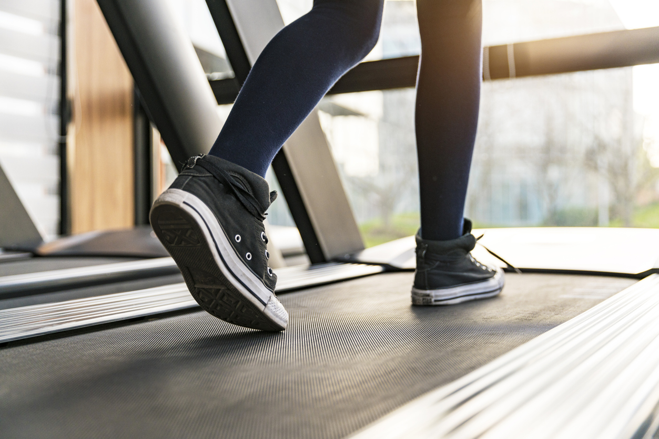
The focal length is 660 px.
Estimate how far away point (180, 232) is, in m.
0.898
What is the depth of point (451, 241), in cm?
129.3
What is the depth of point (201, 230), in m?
0.888
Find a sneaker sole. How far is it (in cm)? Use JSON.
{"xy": [213, 264], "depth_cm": 90.2}
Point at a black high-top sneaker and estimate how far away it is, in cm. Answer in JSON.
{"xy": [222, 240], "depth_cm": 91.2}
